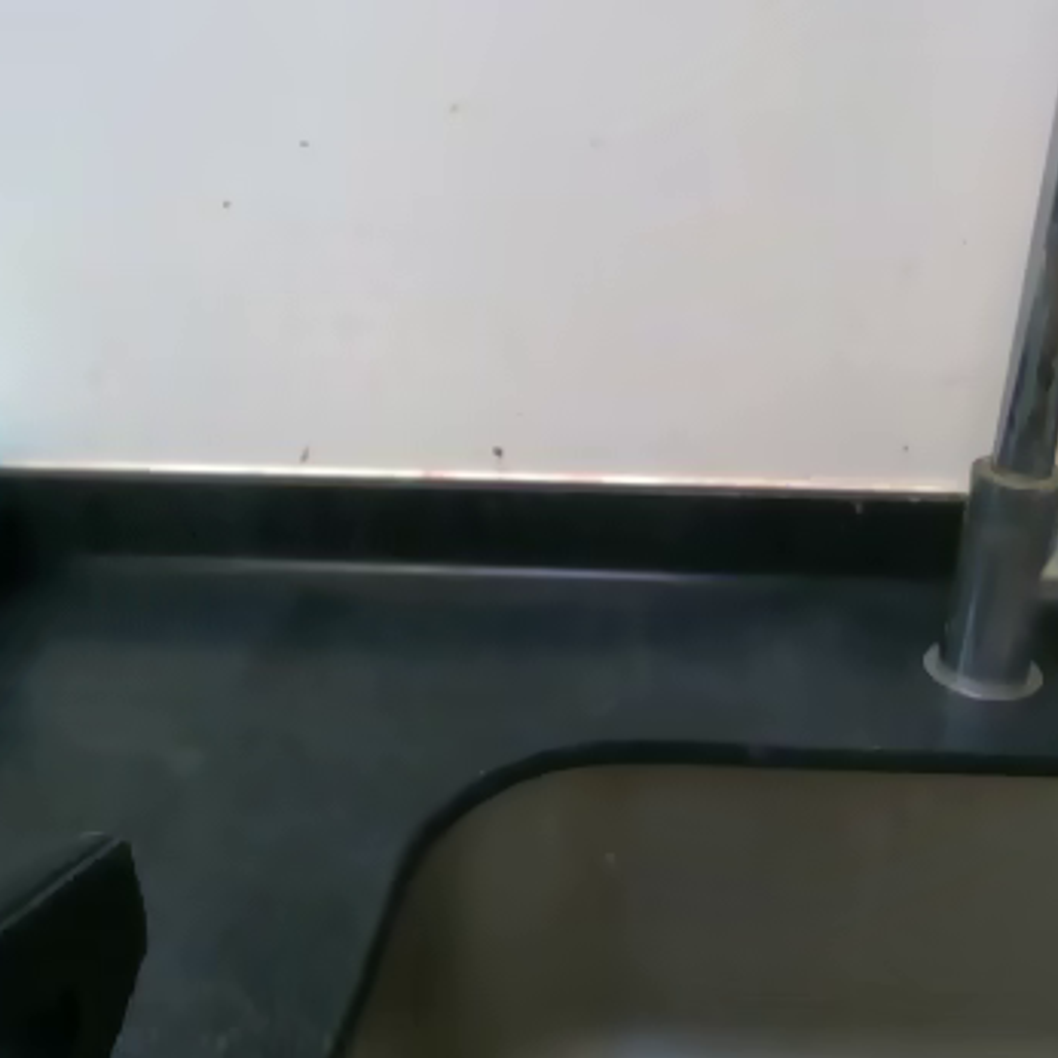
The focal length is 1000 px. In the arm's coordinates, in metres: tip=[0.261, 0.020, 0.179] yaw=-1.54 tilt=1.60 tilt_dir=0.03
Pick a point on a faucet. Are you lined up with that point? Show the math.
Faucet: pixel (1053, 337)
Where the gripper would land if it went straight down: below the image
Error right in the image ≈ 0.144 m
Error up in the image ≈ 0.285 m
Image right, in the arm's axes = (cos(yaw), sin(yaw)) = (cos(-1.54), sin(-1.54)) = (0.031, -1.000)
Image up, in the arm's axes = (-sin(yaw), cos(yaw)) = (1.000, 0.031)
Move = error right × image right + error up × image up = 0.144 × (0.031, -1.000) + 0.285 × (1.000, 0.031) = (0.289, -0.135) m
Target = tip + move = (0.261, 0.020) + (0.289, -0.135) = (0.550, -0.115) m
Length of the move = √(0.289² + (-0.135)²) = 0.319 m
Lined up (within 0.02 m)? 0.319 ≥ 0.02, so no
